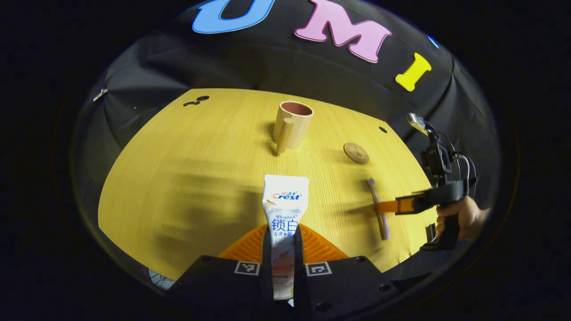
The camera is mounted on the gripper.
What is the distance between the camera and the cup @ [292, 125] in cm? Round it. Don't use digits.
Twenty-five centimetres

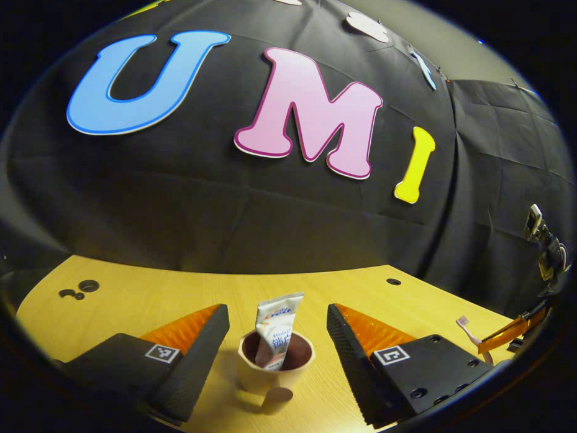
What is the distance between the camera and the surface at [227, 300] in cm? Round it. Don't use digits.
Thirty-four centimetres

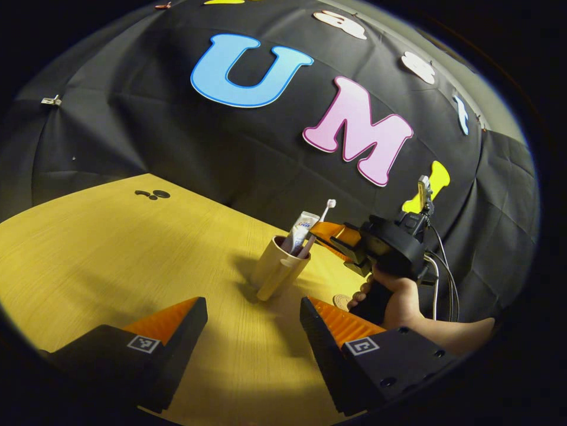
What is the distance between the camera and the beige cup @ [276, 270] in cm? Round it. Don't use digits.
Twenty-four centimetres

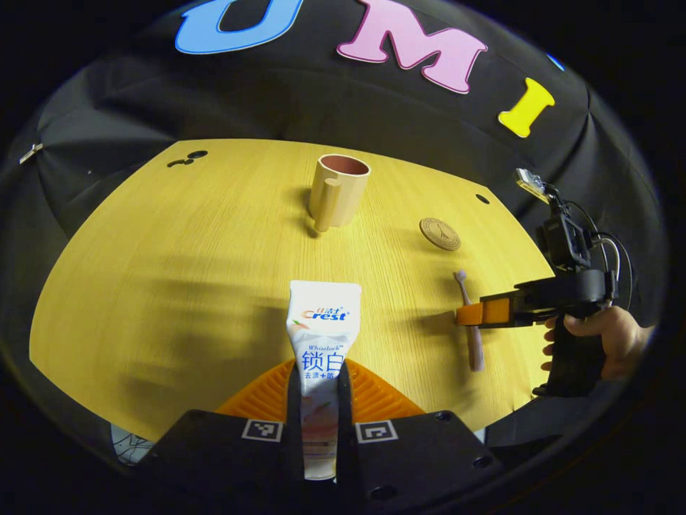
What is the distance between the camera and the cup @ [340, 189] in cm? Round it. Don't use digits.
Twenty-seven centimetres

